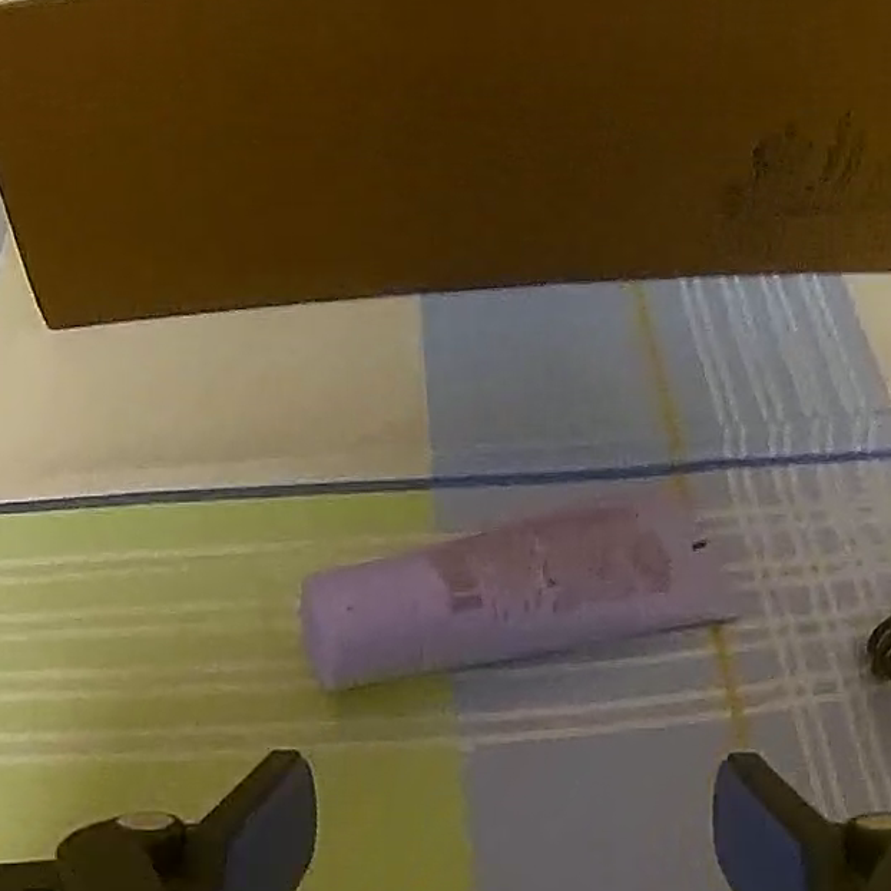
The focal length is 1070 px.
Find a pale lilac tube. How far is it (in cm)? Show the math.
Location: (628, 563)
Endpoints: (501, 527), (525, 656)
Apparent size = √((525 − 501)² + (656 − 527)²) = 131 px
Actual size ≈ 3.3 cm
Distance from the camera = focal length × actual size ÷ apparent size = 1070 × 3.3 ÷ 131 = 27.0 cm
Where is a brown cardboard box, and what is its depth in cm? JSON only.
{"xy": [214, 116], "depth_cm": 25.7}
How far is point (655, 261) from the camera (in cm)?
33.7
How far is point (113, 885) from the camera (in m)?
0.086
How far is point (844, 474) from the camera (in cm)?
31.2
